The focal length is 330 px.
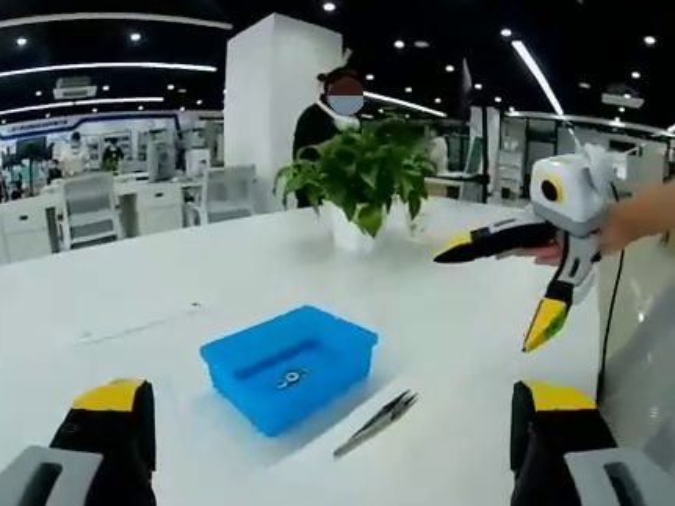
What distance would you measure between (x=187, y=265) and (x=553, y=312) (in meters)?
0.722

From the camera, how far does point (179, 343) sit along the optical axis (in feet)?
1.368

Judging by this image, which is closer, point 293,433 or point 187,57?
point 293,433

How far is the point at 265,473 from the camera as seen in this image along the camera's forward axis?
0.233 metres

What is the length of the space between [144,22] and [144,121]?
2.483 m

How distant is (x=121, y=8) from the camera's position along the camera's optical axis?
2301 millimetres

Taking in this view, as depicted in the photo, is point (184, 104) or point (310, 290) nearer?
point (310, 290)

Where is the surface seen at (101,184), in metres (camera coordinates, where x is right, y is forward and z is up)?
(-1.801, 2.013, 0.505)

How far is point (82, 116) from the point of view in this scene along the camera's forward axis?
13.770 feet

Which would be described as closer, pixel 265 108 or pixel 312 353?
pixel 312 353

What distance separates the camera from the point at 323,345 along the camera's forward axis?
17.01 inches

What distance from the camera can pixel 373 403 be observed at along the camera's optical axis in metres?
0.330

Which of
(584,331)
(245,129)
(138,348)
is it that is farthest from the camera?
(245,129)

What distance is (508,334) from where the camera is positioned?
449 millimetres

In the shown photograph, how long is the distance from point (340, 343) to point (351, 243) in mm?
472

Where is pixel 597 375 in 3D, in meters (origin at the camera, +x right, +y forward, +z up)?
(0.348, 0.319, -0.169)

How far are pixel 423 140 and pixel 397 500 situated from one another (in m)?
0.769

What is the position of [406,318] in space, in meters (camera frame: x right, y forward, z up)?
(0.110, 0.516, -0.106)

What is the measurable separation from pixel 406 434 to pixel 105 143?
6330mm

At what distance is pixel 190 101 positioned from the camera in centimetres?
533.0

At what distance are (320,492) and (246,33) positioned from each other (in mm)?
4209

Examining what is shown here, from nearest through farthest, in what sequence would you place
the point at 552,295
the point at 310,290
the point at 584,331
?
the point at 552,295 → the point at 584,331 → the point at 310,290

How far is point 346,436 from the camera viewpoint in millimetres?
283
